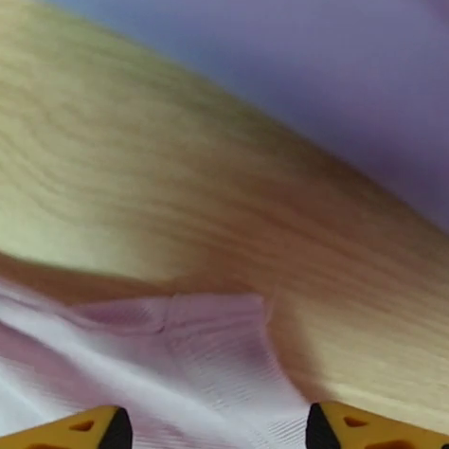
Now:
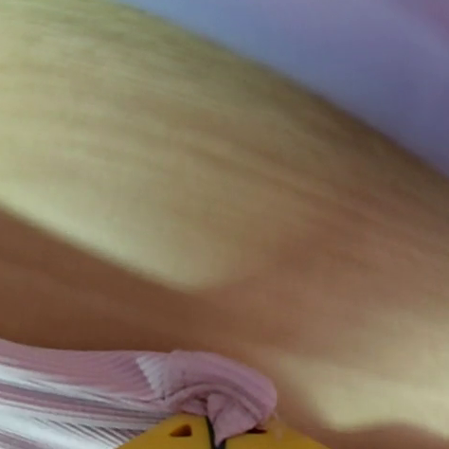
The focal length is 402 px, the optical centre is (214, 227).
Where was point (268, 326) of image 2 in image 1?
[309, 356]
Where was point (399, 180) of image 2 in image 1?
[420, 241]
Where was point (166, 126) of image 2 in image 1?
[240, 191]
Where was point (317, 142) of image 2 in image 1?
[360, 210]
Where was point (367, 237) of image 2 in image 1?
[391, 286]
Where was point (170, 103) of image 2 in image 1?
[245, 172]
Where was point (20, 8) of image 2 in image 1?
[106, 64]
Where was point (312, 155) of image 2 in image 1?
[355, 221]
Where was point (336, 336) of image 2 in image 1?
[361, 365]
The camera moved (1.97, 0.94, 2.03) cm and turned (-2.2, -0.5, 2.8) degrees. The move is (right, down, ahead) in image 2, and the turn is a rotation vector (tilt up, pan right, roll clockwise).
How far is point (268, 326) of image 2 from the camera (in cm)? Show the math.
Same point in image 1: (309, 356)
Lens distortion: too large to triangulate
Depth by eye: about 10.5 cm
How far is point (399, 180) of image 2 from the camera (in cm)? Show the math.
Same point in image 1: (420, 241)
Lens distortion: too large to triangulate
Depth by eye: about 9.9 cm
